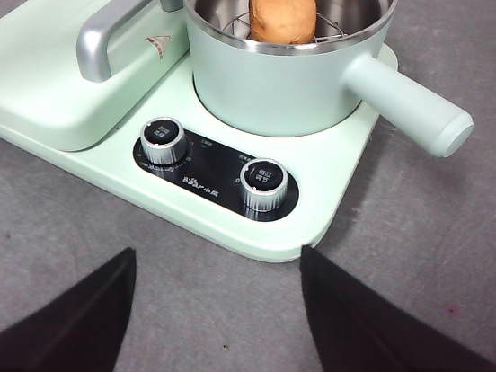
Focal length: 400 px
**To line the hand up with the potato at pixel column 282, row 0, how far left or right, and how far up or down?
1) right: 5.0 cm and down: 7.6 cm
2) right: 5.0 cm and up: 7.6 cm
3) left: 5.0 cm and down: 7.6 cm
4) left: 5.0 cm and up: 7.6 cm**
2

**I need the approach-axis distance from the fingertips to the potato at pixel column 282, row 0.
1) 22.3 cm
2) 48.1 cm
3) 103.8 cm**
1

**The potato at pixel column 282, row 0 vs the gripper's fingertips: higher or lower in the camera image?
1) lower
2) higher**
2

